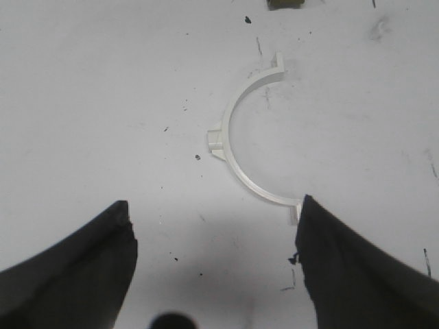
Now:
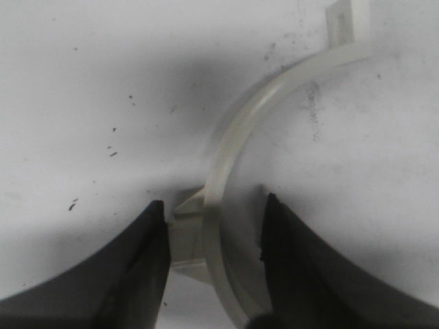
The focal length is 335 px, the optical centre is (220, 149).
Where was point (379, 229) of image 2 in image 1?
[296, 147]
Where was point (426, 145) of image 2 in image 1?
[314, 113]
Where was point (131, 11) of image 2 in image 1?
[197, 58]
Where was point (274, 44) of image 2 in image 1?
[251, 72]
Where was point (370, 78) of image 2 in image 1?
[289, 86]
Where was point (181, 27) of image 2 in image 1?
[216, 64]
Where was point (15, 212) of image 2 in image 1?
[141, 131]
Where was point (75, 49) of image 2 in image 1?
[174, 70]
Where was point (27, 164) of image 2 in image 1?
[149, 111]
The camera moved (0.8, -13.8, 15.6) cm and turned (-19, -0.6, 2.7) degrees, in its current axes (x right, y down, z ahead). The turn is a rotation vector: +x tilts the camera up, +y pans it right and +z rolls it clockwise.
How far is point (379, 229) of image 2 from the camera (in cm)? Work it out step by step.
In image 1: (296, 147)
Lens distortion: small
With the camera's turn undone = (296, 147) rotated by (19, 0.6, -2.7) degrees = (302, 27)
Parallax in y = 27 - 229 = -202 px
Pixels from centre = 27 - 149 = -122 px
Depth = (focal length × move down - pixels from centre × move ahead) / parallax = (335 × (-13.8) - (-122) × 15.6) / (-202) = (-4623 - (-1903.2)) / (-202) = -2719.8 / (-202) = 13.5 cm
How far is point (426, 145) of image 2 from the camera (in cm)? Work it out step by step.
In image 1: (314, 113)
Lens distortion: small
With the camera's turn undone = (314, 113) rotated by (19, 0.6, -2.7) degrees = (323, -14)
Parallax in y = -14 - 145 = -159 px
Pixels from centre = -14 - 149 = -163 px
Depth = (focal length × move down - pixels from centre × move ahead) / parallax = (335 × (-13.8) - (-163) × 15.6) / (-159) = (-4623 - (-2542.8)) / (-159) = -2080.2 / (-159) = 13.1 cm
